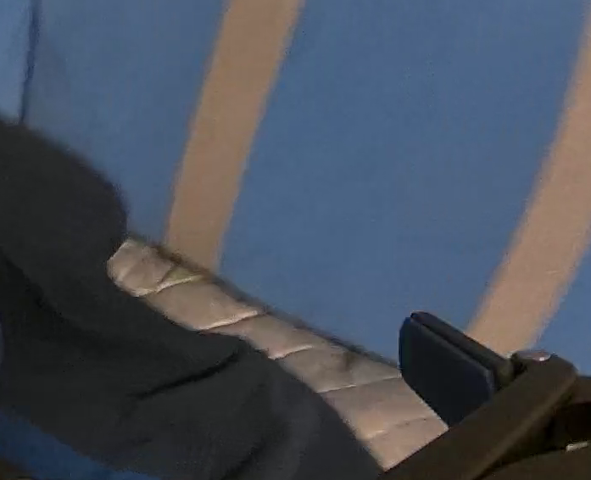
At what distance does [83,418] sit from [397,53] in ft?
0.93

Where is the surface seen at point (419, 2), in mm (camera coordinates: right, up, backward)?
(75, 135, -347)

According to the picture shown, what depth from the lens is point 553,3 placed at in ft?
1.08

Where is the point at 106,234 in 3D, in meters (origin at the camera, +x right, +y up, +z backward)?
(-0.123, 0.003, -0.403)

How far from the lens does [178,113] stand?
40.9 cm

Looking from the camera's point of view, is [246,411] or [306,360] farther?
[306,360]

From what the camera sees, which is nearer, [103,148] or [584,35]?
[584,35]

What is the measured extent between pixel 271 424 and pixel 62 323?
0.14 meters

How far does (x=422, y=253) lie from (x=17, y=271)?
26.5 cm

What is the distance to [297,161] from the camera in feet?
1.30

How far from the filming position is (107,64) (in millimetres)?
414

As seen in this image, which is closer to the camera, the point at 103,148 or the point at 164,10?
the point at 164,10

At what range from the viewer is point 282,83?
38.2cm

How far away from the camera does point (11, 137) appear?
0.38 meters

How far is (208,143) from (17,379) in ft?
0.64

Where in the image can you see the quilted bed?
(275, 337)

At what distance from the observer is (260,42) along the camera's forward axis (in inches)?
14.87

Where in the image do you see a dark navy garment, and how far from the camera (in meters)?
[38, 236], 0.392 meters

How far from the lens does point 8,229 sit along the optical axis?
1.303 ft
